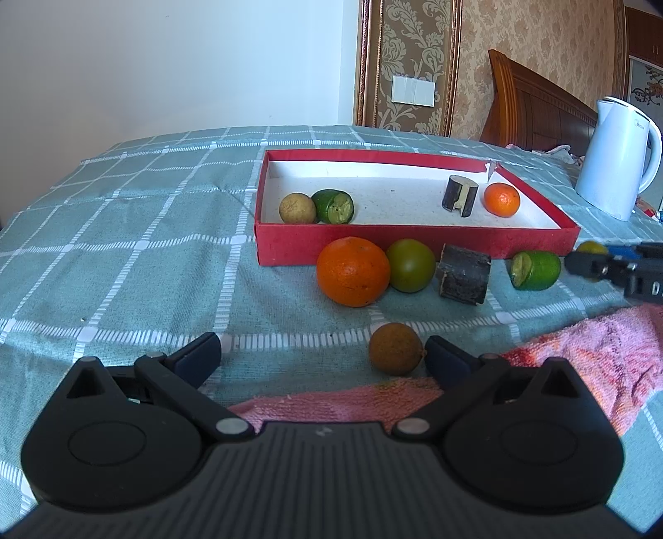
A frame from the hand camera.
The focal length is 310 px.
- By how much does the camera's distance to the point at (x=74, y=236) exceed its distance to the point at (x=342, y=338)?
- 7.2 cm
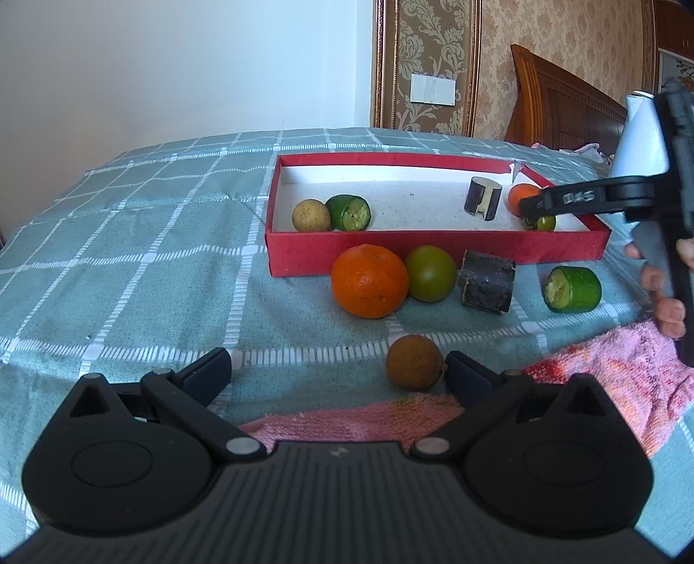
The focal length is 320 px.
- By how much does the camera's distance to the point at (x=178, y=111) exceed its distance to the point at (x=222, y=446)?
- 63.6 cm
